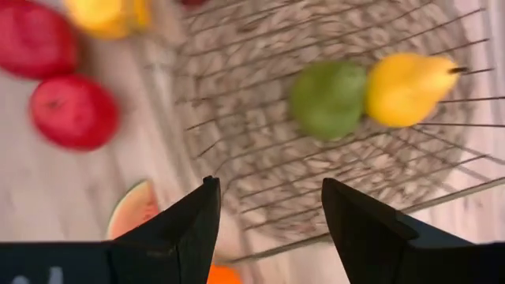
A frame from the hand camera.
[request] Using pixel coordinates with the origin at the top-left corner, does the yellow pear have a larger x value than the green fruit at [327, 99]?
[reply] Yes
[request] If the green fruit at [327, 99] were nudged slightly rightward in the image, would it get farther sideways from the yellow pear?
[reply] No
